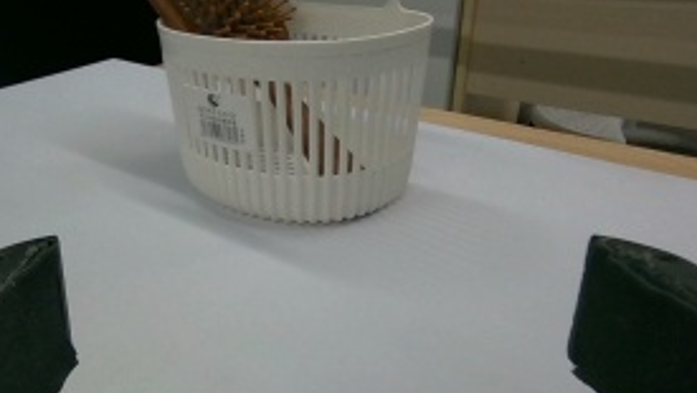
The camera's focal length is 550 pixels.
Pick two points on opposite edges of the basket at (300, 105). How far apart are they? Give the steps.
Real size: about 15.2 cm
Edge pixels: (183, 156), (429, 36)
Apparent size = sqrt((429 - 183)^2 + (156 - 36)^2) = 274 px
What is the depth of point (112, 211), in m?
0.332
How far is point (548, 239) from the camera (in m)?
0.287
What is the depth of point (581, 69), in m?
1.286
